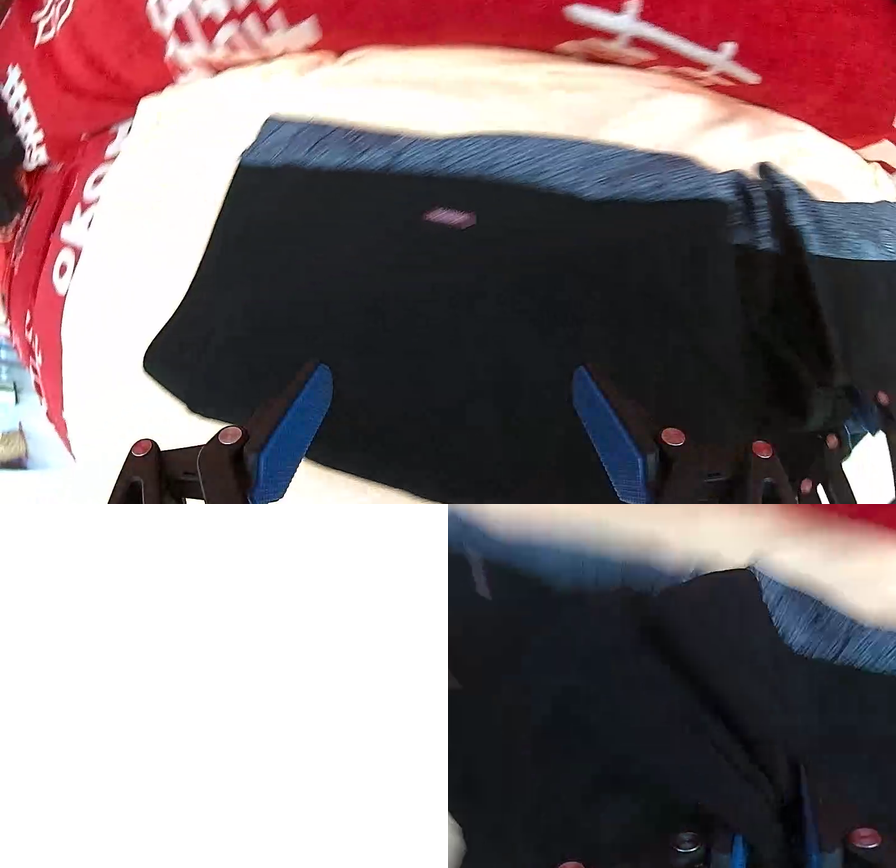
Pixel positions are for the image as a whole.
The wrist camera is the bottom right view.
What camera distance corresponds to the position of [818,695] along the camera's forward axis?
0.159m

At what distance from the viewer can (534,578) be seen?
0.222 metres

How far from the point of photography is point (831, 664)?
167 mm

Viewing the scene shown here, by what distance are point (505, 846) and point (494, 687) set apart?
3.25 inches

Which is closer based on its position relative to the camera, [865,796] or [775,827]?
[775,827]

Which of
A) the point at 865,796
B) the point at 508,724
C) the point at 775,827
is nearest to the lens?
the point at 775,827

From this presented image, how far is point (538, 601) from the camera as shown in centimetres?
21.1

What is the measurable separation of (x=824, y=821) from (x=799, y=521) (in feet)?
0.680

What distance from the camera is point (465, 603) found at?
22.3cm

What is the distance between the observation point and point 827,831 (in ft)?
0.261

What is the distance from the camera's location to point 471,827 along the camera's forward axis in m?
0.154

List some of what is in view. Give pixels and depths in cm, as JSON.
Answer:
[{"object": "black pants", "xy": [717, 683], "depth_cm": 12.6}]

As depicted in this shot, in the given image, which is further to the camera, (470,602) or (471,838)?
(470,602)

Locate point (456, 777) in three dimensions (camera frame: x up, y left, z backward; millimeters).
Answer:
(-46, 113, -167)

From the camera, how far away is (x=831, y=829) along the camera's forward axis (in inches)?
3.15

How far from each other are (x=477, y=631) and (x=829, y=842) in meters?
0.217

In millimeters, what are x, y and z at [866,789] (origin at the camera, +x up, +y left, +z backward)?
(-44, -77, -136)
